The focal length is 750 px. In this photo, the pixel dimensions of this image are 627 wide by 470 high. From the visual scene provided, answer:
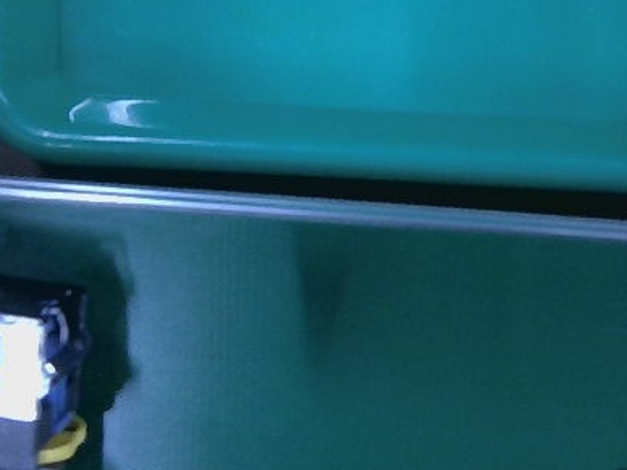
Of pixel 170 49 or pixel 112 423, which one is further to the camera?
pixel 170 49

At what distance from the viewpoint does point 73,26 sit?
0.250m

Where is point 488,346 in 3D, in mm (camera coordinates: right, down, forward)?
(46, 29, 196)

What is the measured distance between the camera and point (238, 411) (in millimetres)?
203

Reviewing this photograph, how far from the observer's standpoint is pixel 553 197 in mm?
244

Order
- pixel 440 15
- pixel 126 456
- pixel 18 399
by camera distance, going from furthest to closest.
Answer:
pixel 440 15 > pixel 126 456 > pixel 18 399

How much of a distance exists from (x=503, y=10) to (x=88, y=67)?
0.454ft

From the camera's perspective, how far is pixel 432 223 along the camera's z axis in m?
0.191

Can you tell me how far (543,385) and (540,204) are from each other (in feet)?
0.230

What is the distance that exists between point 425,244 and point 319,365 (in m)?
0.043

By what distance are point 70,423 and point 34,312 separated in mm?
33

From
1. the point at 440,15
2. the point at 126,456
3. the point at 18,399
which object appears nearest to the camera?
the point at 18,399

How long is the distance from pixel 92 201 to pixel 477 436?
119mm

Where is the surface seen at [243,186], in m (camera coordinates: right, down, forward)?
(-0.023, -0.016, 0.246)

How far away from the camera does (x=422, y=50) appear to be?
0.246 meters

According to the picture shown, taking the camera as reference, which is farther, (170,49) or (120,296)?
(170,49)

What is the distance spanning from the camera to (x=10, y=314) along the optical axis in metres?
0.185

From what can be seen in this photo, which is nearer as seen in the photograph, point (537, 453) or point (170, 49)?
point (537, 453)

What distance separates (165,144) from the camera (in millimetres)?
233

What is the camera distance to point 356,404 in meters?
0.201

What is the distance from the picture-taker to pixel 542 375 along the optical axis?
7.75 inches

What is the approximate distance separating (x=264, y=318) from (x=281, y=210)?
0.096 ft

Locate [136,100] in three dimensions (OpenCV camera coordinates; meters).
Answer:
(-0.059, -0.045, 0.252)
